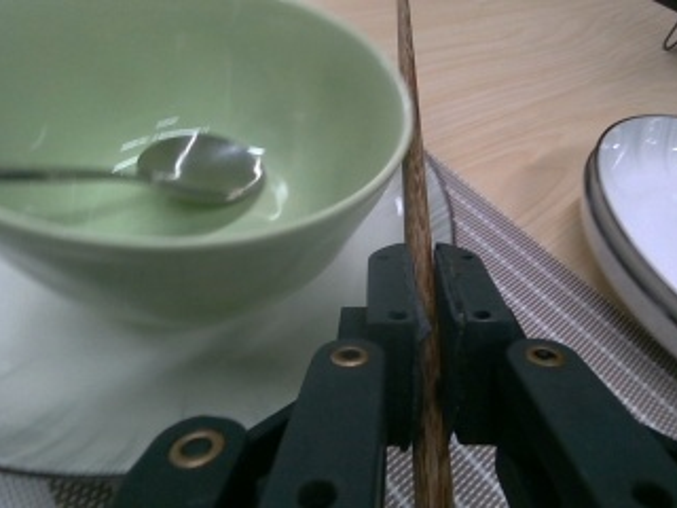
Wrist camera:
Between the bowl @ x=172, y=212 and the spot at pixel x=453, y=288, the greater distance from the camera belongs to the bowl @ x=172, y=212.
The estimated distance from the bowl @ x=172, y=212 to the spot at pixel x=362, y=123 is 76 mm.
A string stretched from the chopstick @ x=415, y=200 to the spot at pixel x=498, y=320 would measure 41 mm.
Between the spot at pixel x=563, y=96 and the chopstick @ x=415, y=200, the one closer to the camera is the chopstick @ x=415, y=200.
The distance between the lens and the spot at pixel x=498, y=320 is 72 mm.
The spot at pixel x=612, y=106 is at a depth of 318 mm.
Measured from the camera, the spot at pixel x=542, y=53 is 358 mm away.
